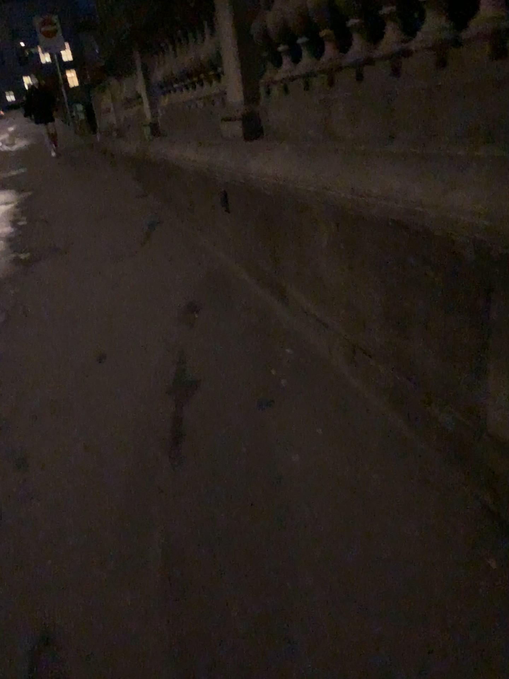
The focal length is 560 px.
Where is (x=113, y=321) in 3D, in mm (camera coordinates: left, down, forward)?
(826, -66, 3334)

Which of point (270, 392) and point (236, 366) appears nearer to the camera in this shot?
point (270, 392)

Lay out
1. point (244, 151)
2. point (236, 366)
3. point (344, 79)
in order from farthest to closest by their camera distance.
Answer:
point (244, 151) → point (236, 366) → point (344, 79)

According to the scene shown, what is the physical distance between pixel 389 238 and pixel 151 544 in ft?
4.00

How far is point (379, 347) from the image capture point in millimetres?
2072

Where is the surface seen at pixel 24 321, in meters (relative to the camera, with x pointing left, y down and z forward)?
(1.44, -0.07, 3.52)

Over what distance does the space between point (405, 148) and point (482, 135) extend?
35 cm

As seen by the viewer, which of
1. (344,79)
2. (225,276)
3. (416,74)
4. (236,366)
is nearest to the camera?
(416,74)

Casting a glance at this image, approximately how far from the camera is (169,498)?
6.20 ft

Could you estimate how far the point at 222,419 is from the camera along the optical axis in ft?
7.38

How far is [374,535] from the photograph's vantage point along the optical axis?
1635mm

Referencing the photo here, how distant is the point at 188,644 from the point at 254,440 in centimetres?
80

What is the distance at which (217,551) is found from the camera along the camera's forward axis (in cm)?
167

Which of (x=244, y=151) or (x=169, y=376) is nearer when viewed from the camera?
(x=169, y=376)

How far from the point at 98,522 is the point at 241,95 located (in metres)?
2.52

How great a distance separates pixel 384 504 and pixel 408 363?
0.47 meters

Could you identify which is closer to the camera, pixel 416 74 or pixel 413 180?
pixel 413 180

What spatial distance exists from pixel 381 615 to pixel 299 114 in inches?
85.6

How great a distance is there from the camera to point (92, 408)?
246 centimetres

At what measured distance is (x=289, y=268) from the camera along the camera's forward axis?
2.73 m

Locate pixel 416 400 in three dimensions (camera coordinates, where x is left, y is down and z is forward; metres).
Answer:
(-0.55, 0.23, 1.91)

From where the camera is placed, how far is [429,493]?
1.74 metres

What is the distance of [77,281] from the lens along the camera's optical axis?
13.4ft
